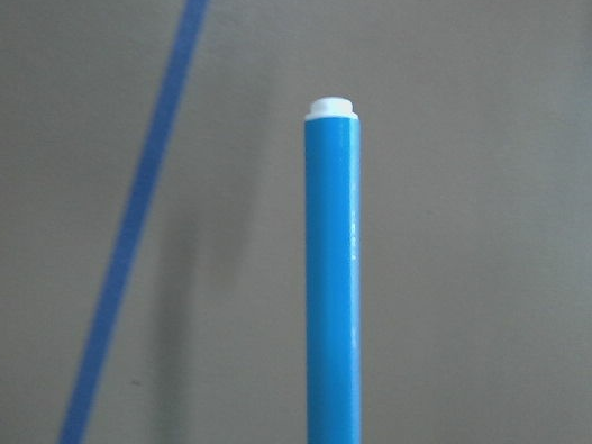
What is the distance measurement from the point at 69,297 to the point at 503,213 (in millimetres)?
239

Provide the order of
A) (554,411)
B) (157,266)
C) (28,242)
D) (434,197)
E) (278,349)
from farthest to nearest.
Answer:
(554,411) > (434,197) > (278,349) > (157,266) > (28,242)

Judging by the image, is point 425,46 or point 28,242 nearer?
point 28,242

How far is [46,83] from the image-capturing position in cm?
21.1

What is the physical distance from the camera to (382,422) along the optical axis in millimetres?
287

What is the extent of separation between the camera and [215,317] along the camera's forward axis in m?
0.246

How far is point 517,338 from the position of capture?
320 mm

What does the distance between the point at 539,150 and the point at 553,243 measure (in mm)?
59

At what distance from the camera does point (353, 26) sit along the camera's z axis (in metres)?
0.262

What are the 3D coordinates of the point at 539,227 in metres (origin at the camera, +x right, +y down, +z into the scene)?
(0.149, 0.003, 0.320)

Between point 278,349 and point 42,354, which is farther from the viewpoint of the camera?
point 278,349

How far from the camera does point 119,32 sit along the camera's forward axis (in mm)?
220

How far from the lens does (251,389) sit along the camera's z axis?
25.6 cm

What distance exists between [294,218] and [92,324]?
4.12 inches

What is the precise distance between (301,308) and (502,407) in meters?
0.152

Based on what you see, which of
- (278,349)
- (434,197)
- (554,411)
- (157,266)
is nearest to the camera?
(157,266)

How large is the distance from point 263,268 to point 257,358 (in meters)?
0.044

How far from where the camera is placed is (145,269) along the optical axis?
232 millimetres

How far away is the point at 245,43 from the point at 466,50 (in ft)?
0.423

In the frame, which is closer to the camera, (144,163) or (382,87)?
(144,163)

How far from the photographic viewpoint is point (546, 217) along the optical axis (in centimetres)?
32.2

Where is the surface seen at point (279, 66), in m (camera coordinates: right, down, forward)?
(-0.008, -0.075, 0.249)

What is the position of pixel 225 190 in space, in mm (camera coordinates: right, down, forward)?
(-33, -15, 243)
